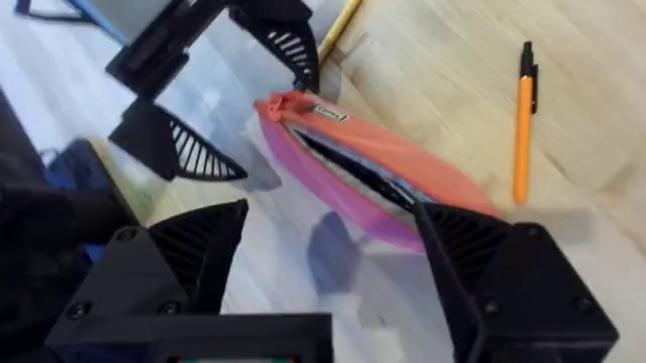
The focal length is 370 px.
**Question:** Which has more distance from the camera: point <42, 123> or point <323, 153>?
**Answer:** point <42, 123>

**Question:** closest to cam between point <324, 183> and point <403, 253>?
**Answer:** point <324, 183>

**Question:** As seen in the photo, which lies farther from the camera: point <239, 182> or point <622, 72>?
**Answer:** point <239, 182>

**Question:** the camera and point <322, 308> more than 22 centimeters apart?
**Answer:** yes

